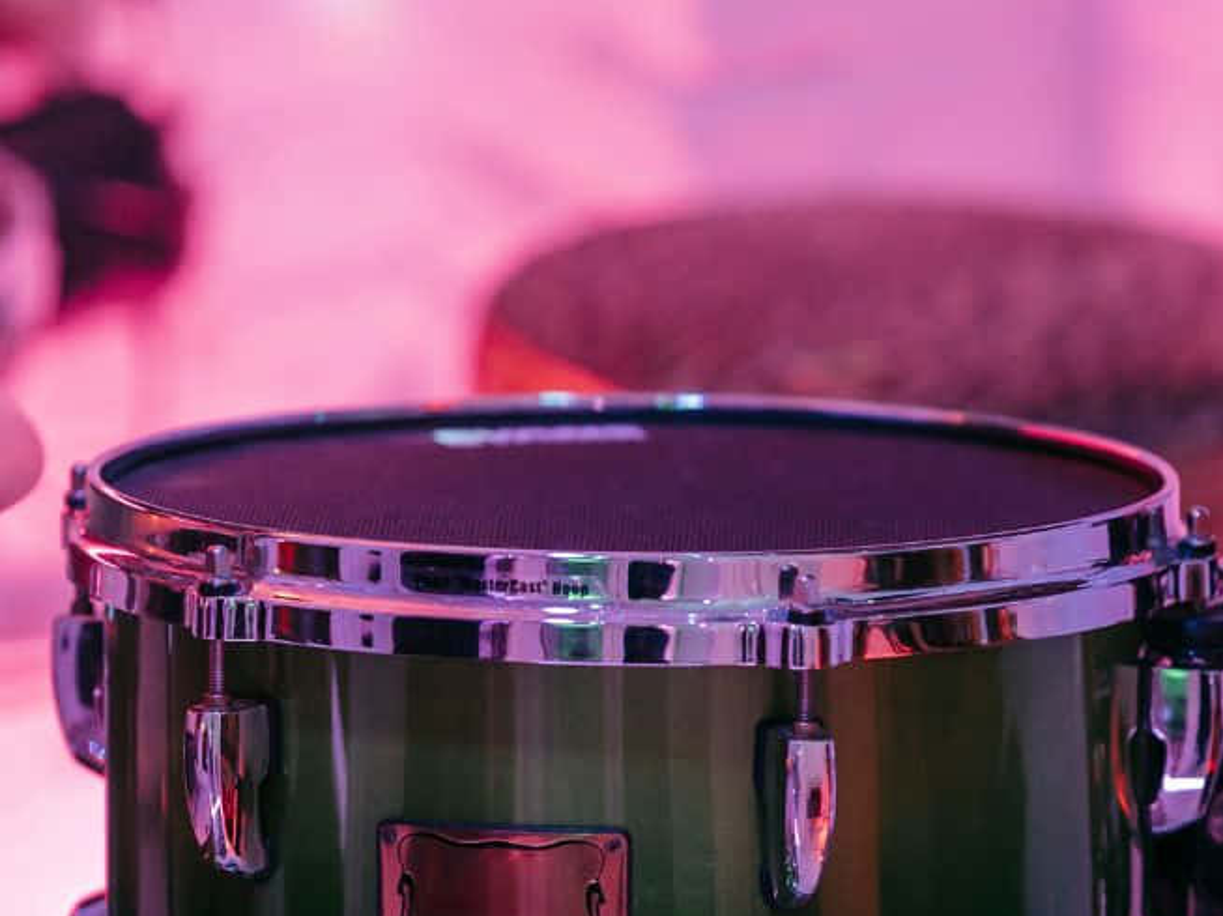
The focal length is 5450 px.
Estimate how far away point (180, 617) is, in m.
1.615
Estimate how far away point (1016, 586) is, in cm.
162.3
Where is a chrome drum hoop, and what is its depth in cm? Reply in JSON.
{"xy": [638, 589], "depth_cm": 157.1}
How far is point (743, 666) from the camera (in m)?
1.584
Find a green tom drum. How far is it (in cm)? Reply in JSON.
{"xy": [642, 883], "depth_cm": 159.3}
